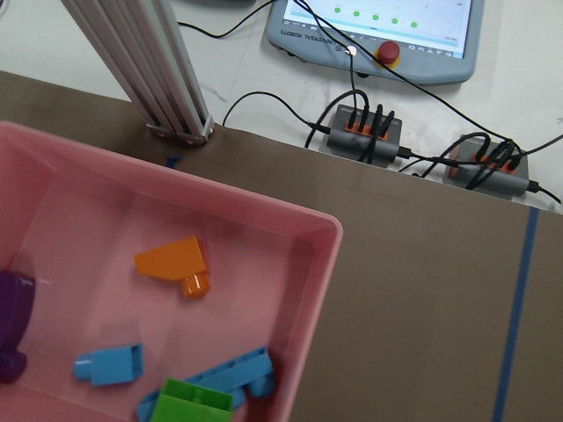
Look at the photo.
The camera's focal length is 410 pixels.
Query: Say which is more distant from the camera: the point at (x=528, y=145) or the point at (x=18, y=80).
Result: Of the two, the point at (x=528, y=145) and the point at (x=18, y=80), the farther is the point at (x=528, y=145).
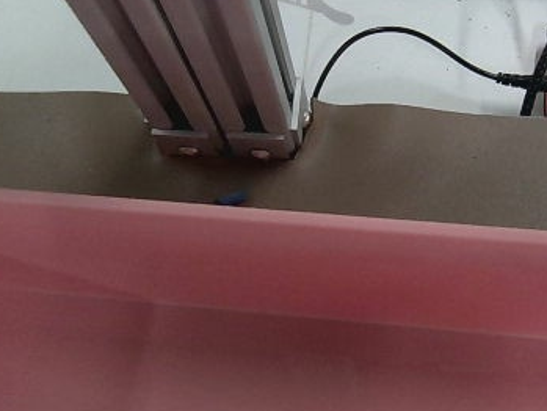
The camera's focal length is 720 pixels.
Query: Say which is more distant from the camera: the point at (x=94, y=336) or the point at (x=483, y=283).
Result: Of the two, the point at (x=94, y=336) and the point at (x=483, y=283), the farther is the point at (x=94, y=336).
